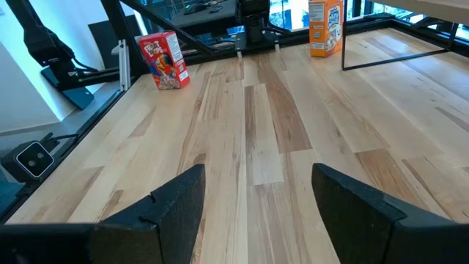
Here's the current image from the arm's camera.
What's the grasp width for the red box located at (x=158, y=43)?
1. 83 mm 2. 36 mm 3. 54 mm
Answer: 1.
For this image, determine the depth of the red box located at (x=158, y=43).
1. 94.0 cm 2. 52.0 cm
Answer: 2.
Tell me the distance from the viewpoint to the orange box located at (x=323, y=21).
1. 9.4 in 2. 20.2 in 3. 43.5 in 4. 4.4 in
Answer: 2.
